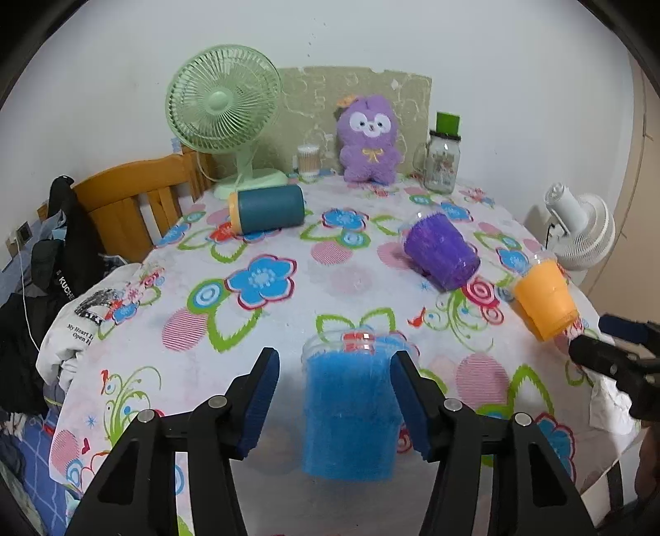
Is it pixel (x=496, y=238) or pixel (x=261, y=271) that's closer to the camera?
pixel (x=261, y=271)

Is it pixel (x=252, y=241) or pixel (x=335, y=288) that's closer to the camera?
pixel (x=335, y=288)

Is it pixel (x=458, y=95) or pixel (x=142, y=250) that's closer to the camera?
pixel (x=458, y=95)

What's the spatial distance between pixel (x=421, y=165) and pixel (x=496, y=238)?
approximately 34.0 centimeters

Pixel (x=421, y=165) — depth?
approximately 59.8 centimeters

